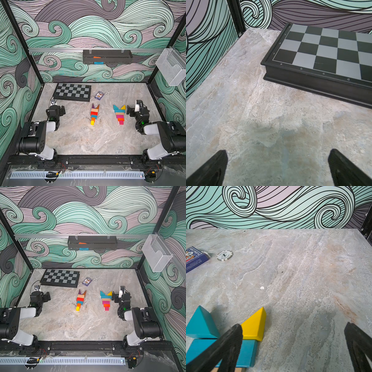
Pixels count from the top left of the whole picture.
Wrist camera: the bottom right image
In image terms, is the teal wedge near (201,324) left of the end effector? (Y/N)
Y
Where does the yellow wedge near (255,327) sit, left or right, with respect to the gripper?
Left
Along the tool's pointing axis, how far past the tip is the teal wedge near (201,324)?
4.1 cm
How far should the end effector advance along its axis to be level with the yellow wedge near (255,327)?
4.1 cm
